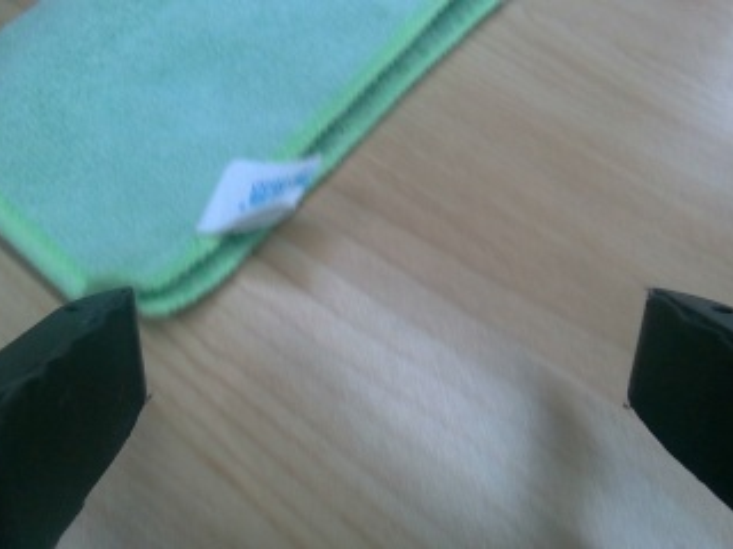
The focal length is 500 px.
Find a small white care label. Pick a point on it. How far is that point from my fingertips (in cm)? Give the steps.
Where the fingertips would meet: at (379, 303), depth ≈ 11.2 cm
Small white care label: at (262, 188), depth ≈ 12.7 cm
Forward = object depth − fingertip depth = 12.7 − 11.2 = 1.5 cm
Right of the fingertips ≈ -2.9 cm
Down from the fingertips ≈ -2.8 cm
Total distance = √(forward² + right² + down²) = √(1.5² + (-2.9)² + (-2.8)²) = 4.3 cm
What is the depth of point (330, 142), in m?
0.149
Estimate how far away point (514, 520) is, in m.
0.104
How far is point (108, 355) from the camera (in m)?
0.074
